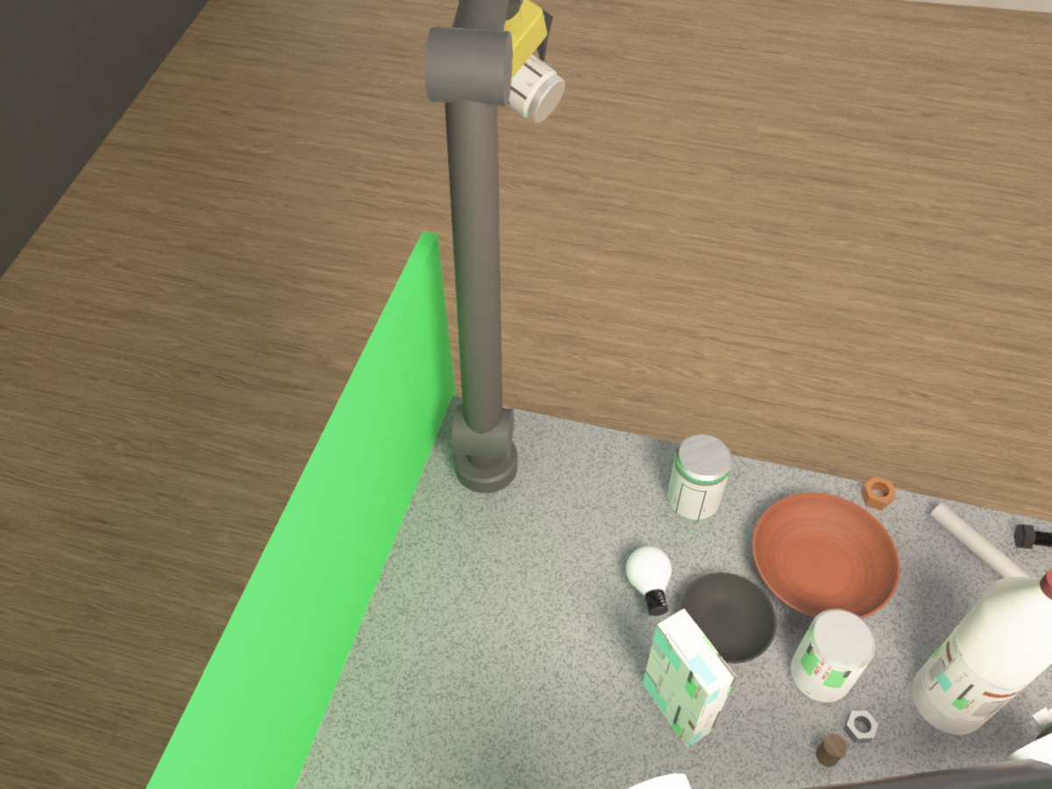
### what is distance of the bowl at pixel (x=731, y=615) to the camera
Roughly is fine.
119 centimeters.

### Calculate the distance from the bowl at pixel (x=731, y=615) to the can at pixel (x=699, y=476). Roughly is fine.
18 centimeters.

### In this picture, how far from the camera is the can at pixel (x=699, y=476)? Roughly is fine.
120 centimeters.

